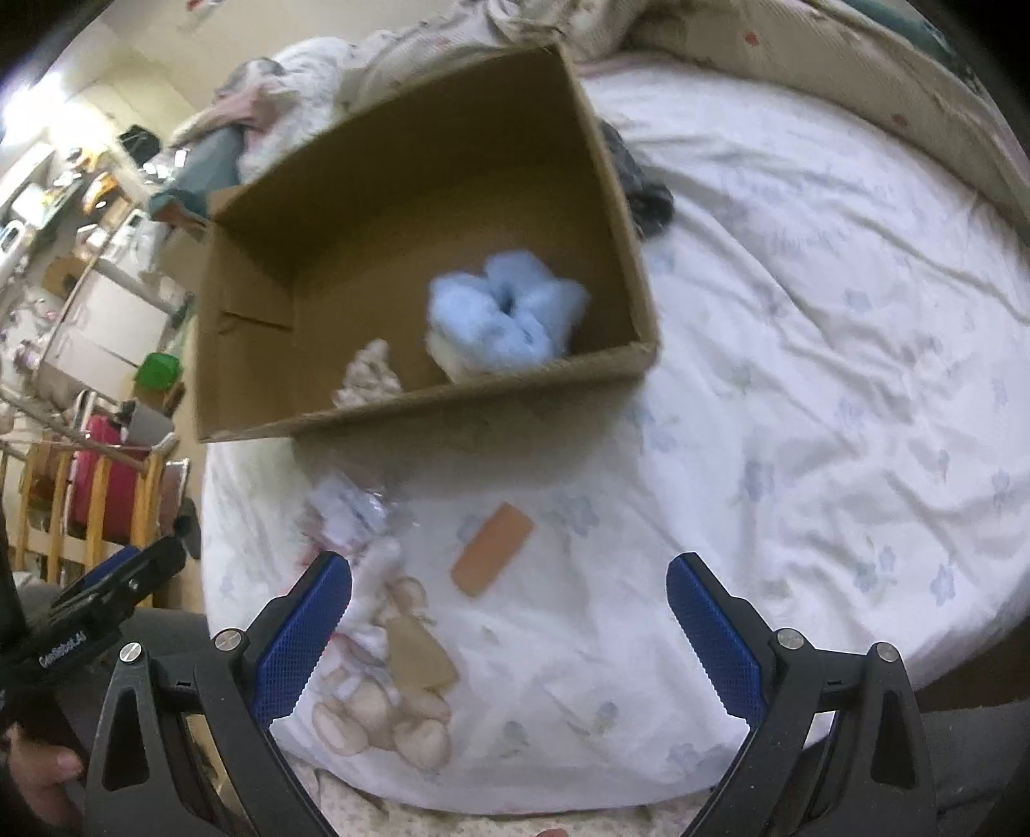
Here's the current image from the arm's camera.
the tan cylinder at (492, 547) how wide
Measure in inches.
Best guess: 1.0 in.
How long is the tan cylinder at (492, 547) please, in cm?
Maybe 5.7 cm.
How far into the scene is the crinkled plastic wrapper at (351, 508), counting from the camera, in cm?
The crinkled plastic wrapper at (351, 508) sits about 22.8 cm away.
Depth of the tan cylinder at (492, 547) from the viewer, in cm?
The camera is 21.5 cm from the tan cylinder at (492, 547).
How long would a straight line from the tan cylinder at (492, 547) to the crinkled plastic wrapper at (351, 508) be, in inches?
About 3.6 in, straight-line.
